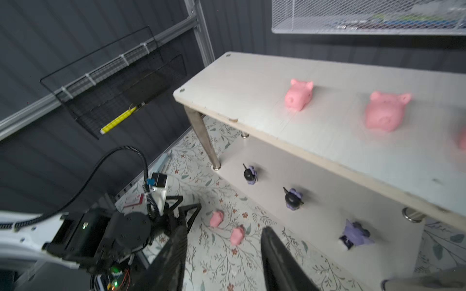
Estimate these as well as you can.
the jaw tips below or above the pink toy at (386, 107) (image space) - below
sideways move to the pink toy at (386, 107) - 17.0 centimeters right
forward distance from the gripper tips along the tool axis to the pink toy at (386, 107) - 10.3 centimeters
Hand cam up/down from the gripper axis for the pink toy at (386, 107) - up
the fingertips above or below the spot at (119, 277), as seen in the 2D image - above
